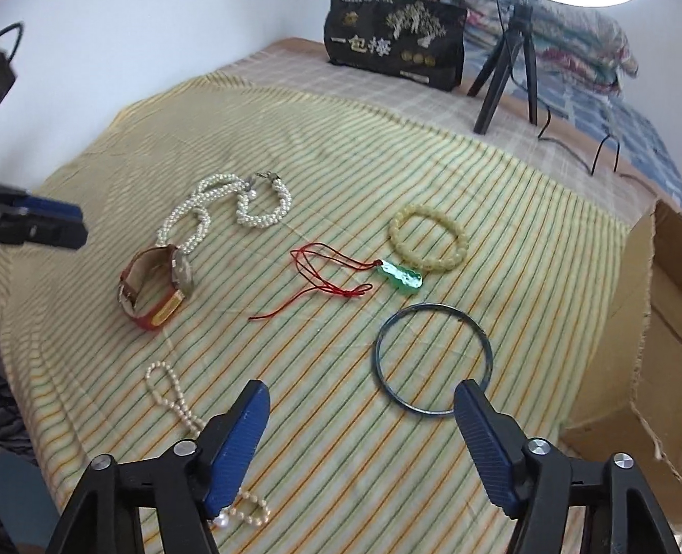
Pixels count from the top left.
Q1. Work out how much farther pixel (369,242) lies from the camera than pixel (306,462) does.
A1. 7.9 centimeters

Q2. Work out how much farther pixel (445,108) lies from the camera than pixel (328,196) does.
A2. 12.2 centimeters

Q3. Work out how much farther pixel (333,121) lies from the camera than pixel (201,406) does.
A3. 16.7 centimeters

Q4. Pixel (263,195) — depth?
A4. 24.9 centimeters

